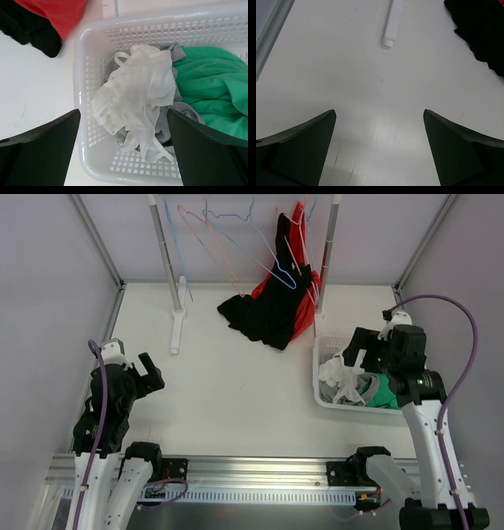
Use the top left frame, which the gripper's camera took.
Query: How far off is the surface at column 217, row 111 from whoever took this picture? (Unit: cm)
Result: Approximately 21.4 centimeters.
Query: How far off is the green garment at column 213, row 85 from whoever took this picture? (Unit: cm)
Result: Approximately 20.9 centimeters.
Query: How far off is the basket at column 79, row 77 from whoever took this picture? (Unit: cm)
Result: Approximately 25.4 centimeters.
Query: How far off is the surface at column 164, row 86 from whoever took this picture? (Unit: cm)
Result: Approximately 23.0 centimeters.
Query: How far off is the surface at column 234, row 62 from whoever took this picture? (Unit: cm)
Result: Approximately 22.9 centimeters.
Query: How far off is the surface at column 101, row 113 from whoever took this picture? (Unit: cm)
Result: Approximately 24.8 centimeters.
